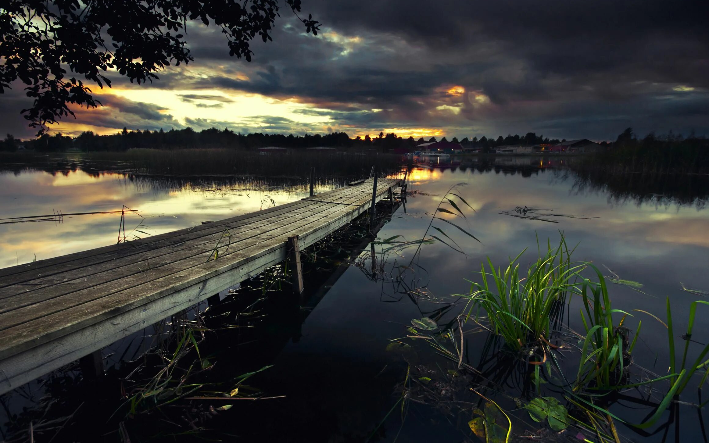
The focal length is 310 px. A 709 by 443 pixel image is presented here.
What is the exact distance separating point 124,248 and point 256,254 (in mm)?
1459

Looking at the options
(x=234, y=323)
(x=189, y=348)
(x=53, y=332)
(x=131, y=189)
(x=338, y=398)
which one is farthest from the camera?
(x=131, y=189)

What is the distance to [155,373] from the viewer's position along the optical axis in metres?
2.89

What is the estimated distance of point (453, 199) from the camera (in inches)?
548

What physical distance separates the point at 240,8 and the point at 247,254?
147 inches

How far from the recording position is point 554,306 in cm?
409

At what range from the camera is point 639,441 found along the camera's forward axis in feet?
7.36

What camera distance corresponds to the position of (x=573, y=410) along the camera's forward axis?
247cm

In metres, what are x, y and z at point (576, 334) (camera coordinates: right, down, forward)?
(2.47, 1.26, 3.49)

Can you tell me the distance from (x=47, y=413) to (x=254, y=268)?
194cm

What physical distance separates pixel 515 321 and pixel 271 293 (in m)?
3.23

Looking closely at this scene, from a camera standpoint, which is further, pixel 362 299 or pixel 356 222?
pixel 356 222

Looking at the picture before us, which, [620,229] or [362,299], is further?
[620,229]

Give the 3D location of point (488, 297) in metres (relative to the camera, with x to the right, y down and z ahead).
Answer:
(1.46, 0.83, 3.41)

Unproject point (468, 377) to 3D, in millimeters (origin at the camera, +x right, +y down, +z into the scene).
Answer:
(1051, 1447, 2886)

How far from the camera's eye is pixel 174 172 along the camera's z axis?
59.6 ft

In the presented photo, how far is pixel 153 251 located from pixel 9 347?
1872mm

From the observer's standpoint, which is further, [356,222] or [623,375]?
[356,222]

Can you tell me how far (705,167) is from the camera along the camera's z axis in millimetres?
20716

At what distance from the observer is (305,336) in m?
3.58

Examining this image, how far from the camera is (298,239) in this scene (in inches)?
174

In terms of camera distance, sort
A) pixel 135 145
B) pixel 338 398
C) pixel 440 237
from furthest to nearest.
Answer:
1. pixel 135 145
2. pixel 440 237
3. pixel 338 398

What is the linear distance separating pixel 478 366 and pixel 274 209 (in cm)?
459
